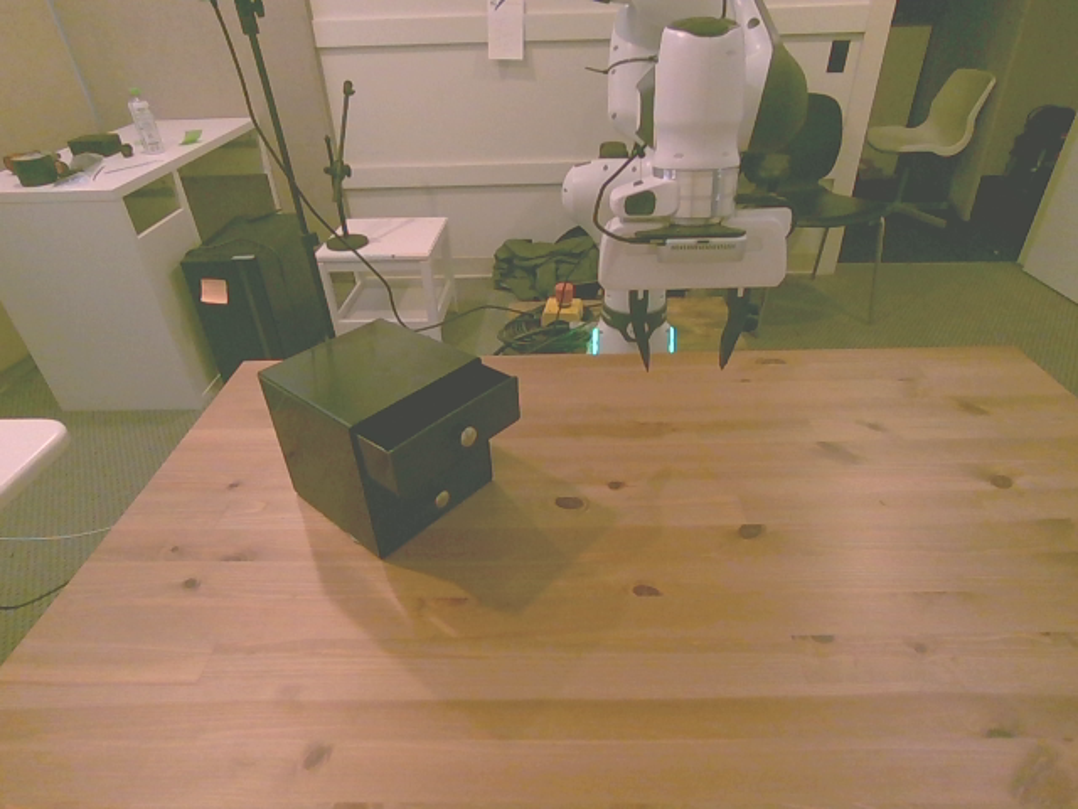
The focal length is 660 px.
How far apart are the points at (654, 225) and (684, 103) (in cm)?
11.4
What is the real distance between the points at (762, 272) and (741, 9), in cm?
30.9
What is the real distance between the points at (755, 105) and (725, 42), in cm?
10.8
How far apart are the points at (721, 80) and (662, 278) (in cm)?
19.5
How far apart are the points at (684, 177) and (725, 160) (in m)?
0.040
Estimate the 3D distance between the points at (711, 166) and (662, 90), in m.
0.084
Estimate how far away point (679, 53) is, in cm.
59.6
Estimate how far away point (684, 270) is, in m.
0.697
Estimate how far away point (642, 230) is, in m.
0.671
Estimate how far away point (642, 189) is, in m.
0.668
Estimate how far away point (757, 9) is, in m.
0.736
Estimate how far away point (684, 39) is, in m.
0.595
